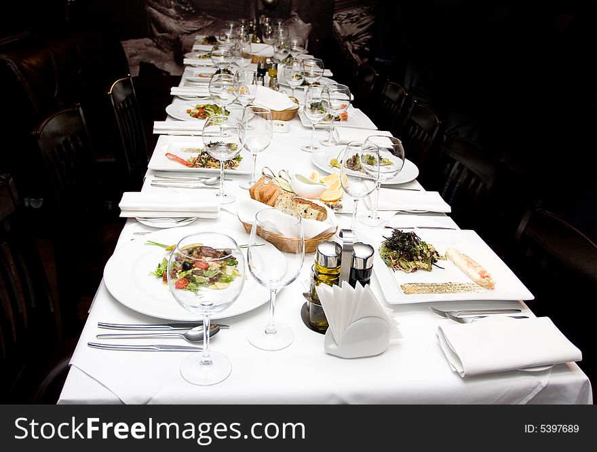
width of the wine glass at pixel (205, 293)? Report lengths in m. 0.10
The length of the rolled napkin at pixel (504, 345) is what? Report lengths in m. 0.21
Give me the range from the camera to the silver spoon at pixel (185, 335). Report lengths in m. 1.28
